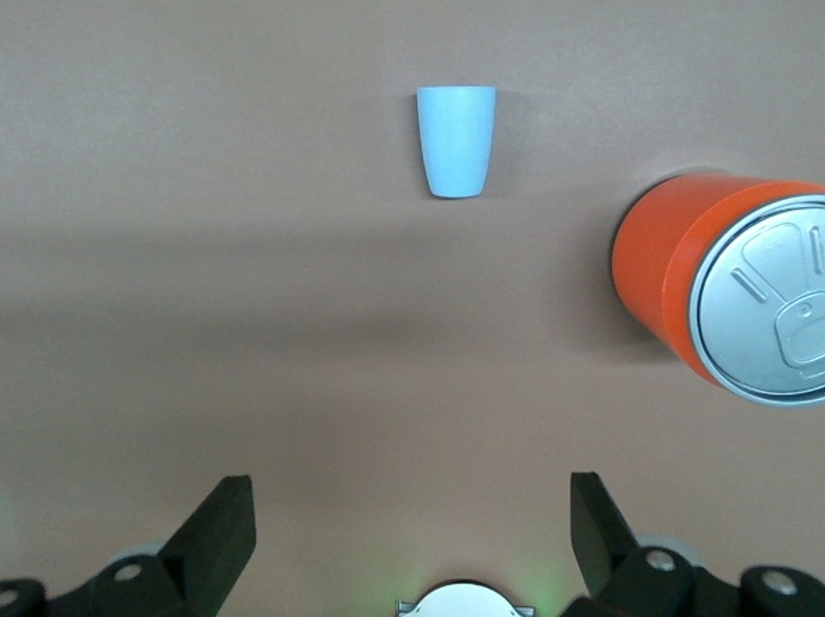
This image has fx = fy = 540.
<question>is the gripper right of the cup located at x=455, y=116
(yes/no)</question>
<answer>no</answer>
<question>How far ahead, along the approach direction, is the cup located at x=455, y=116 from the gripper fingers? Roughly is fine.</question>
<answer>I'd say 0.36 metres.</answer>
